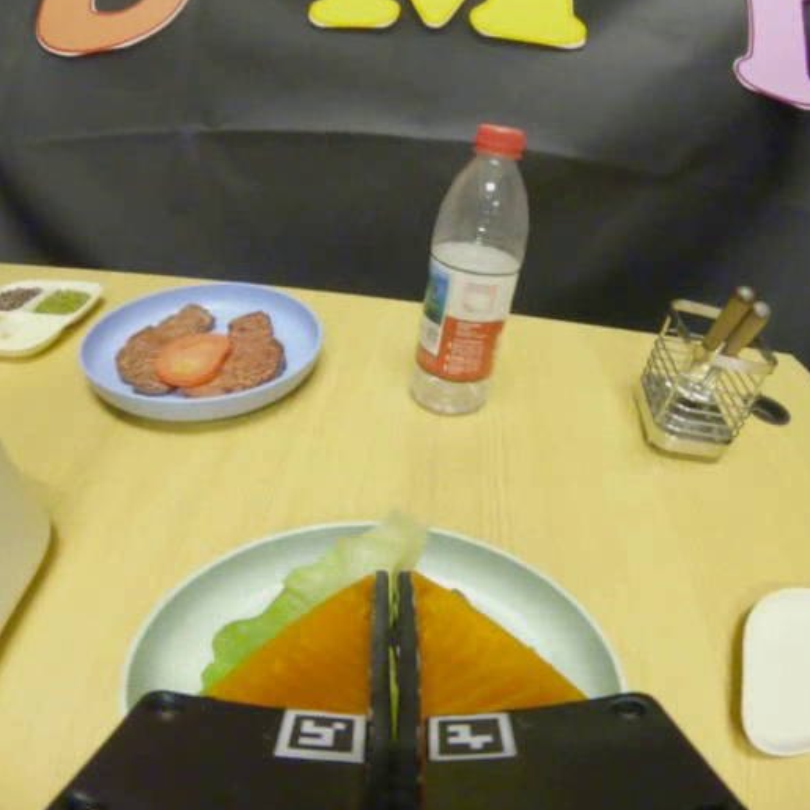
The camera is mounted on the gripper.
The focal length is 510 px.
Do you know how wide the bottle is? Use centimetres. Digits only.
6
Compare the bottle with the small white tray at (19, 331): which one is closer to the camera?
bottle
